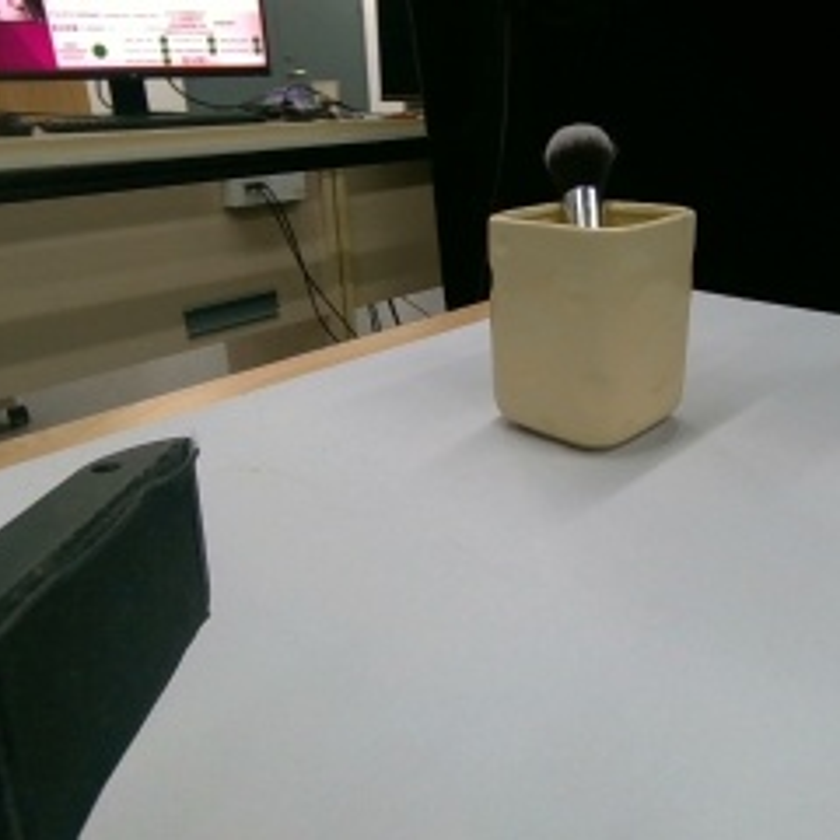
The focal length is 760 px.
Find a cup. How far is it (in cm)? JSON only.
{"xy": [593, 285], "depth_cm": 33.9}
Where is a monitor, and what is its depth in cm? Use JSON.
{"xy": [124, 43], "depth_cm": 158.0}
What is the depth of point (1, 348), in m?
1.30
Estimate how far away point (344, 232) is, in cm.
167.9
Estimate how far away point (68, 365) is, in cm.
138.2
